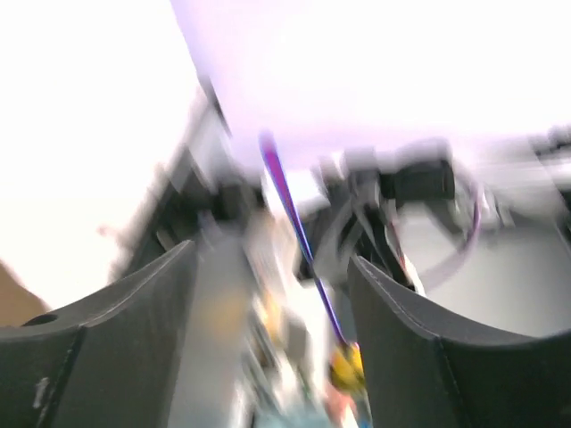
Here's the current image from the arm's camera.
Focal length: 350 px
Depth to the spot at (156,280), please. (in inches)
4.3 inches
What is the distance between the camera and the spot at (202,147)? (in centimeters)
69.4 centimeters
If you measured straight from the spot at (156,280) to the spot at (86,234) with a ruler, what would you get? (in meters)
0.331 meters
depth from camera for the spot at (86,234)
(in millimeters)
384 millimeters
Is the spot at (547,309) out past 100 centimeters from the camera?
yes
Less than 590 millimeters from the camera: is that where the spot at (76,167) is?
yes
